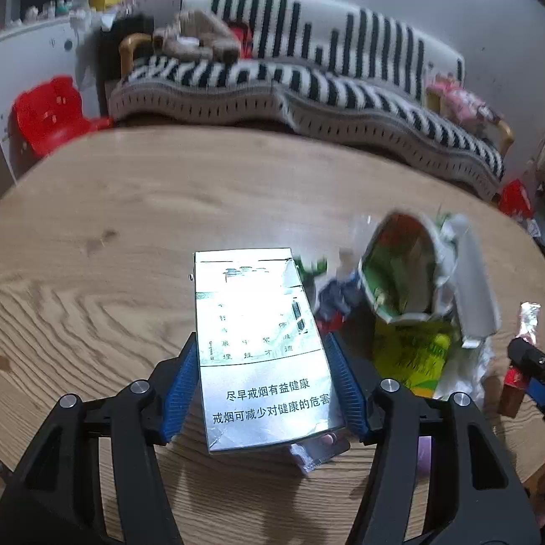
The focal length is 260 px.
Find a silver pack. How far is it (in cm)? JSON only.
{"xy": [261, 336], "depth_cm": 11.3}
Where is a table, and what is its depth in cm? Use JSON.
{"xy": [94, 252], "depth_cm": 21.6}
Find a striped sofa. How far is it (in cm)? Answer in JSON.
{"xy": [303, 92], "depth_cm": 67.0}
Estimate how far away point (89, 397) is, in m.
0.138
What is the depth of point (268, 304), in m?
0.124
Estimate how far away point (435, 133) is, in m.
0.671
